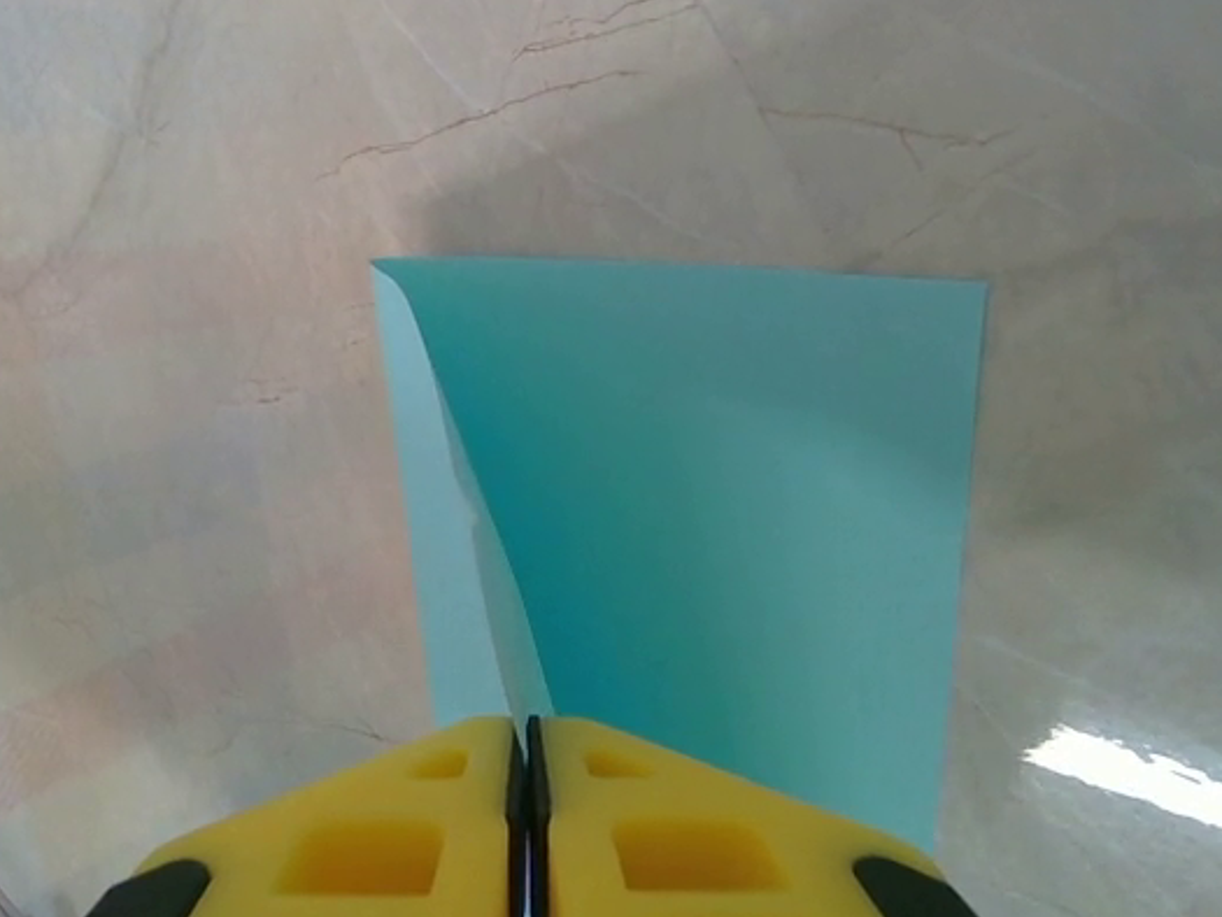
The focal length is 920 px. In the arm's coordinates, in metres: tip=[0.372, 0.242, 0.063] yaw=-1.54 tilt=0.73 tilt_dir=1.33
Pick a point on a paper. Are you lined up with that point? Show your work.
Paper: pixel (757, 508)
Where the gripper would land, going straight down: (756, 588)
Gap right in the picture ≈ -0.001 m
Gap up in the picture ≈ 0.012 m
Picture right, in the arm's axes = (cos(yaw), sin(yaw)) = (cos(-1.54), sin(-1.54)) = (0.031, -1.000)
Picture up, in the arm's axes = (-sin(yaw), cos(yaw)) = (1.000, 0.031)
Move = gap right × picture right + gap up × picture up = -0.001 × (0.031, -1.000) + 0.012 × (1.000, 0.031) = (0.012, 0.001) m
Goal = tip + move = (0.372, 0.242) + (0.012, 0.001) = (0.384, 0.243) m
Distance to move = √(0.012² + 0.001²) = 0.012 m
Lined up (within 0.02 m)? 0.012 < 0.02, so yes
